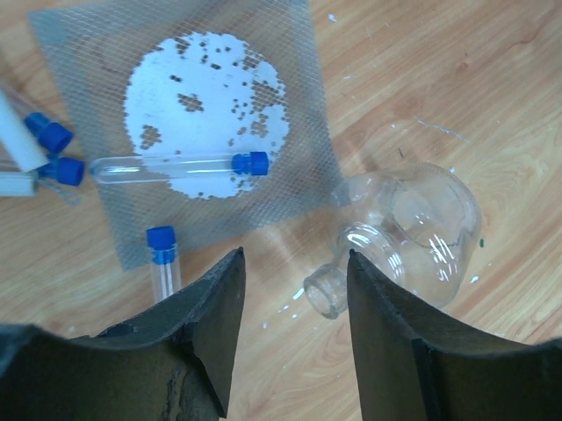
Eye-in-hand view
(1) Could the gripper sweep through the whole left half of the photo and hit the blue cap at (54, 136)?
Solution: yes
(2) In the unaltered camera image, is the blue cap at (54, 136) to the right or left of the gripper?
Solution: left
